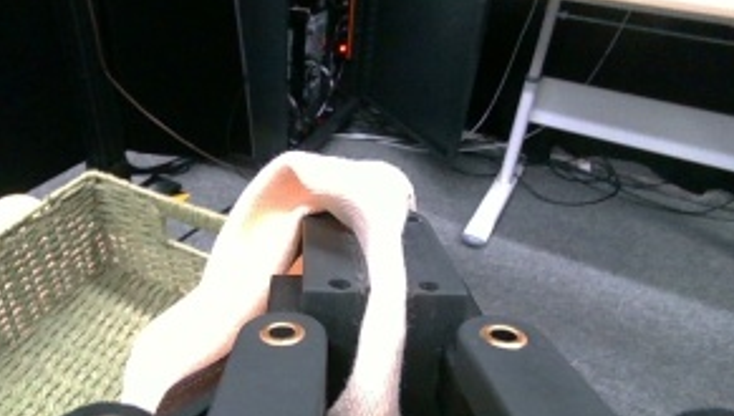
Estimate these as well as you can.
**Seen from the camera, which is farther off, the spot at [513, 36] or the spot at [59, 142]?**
spot at [513, 36]

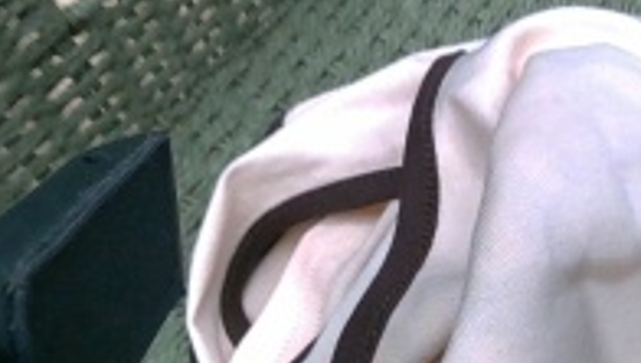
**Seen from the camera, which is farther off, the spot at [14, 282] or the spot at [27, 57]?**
spot at [27, 57]

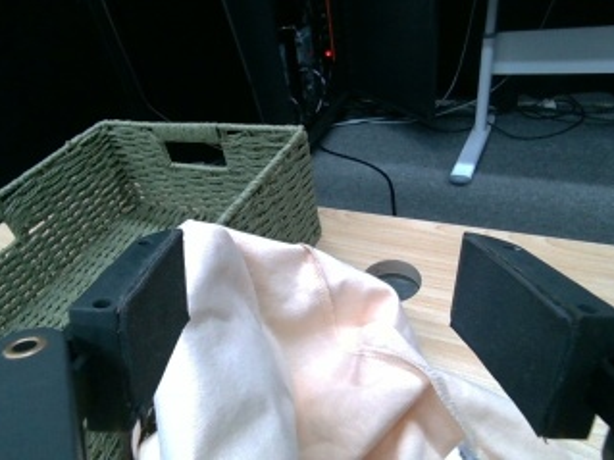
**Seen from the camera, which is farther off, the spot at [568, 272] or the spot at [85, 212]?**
spot at [85, 212]

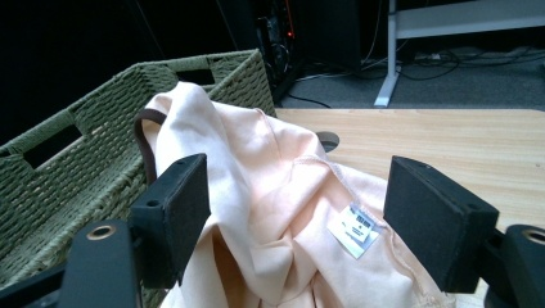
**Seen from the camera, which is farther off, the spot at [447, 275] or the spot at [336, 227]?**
spot at [336, 227]

